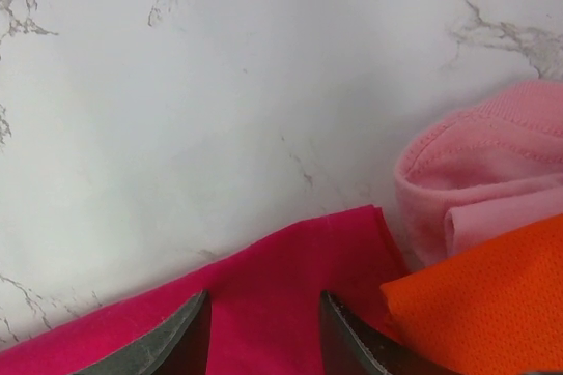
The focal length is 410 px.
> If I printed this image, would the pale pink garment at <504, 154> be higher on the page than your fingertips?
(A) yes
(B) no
A
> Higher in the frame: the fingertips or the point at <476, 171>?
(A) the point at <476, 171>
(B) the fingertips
A
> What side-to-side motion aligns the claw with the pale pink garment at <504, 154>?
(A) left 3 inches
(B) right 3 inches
B
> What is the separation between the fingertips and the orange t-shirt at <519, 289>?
3 inches
